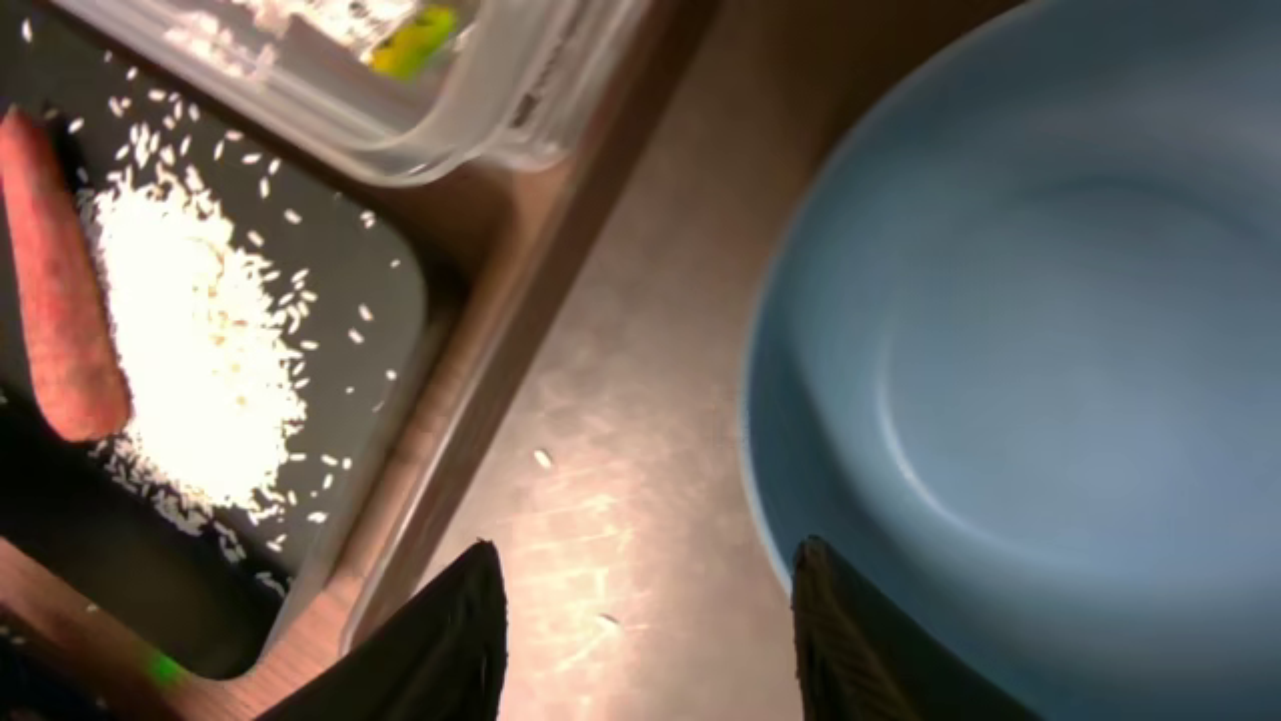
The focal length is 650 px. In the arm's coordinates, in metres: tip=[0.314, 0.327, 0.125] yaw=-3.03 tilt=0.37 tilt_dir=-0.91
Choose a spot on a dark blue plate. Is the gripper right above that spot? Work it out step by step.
Dark blue plate: pixel (1015, 371)
Going straight down, the gripper lands at: (712, 415)
Error right in the picture ≈ 0.093 m
Error up in the picture ≈ 0.019 m
Picture right, in the arm's axes = (cos(yaw), sin(yaw)) = (cos(-3.03), sin(-3.03)) = (-0.994, -0.111)
Picture up, in the arm's axes = (-sin(yaw), cos(yaw)) = (0.111, -0.994)
Move = error right × picture right + error up × picture up = 0.093 × (-0.994, -0.111) + 0.019 × (0.111, -0.994) = (-0.090, -0.029) m
Target = tip + move = (0.314, 0.327) + (-0.090, -0.029) = (0.224, 0.298) m
Distance to move = √((-0.090)² + (-0.029)²) = 0.095 m
Lined up (within 0.02 m)? 0.095 ≥ 0.02, so no
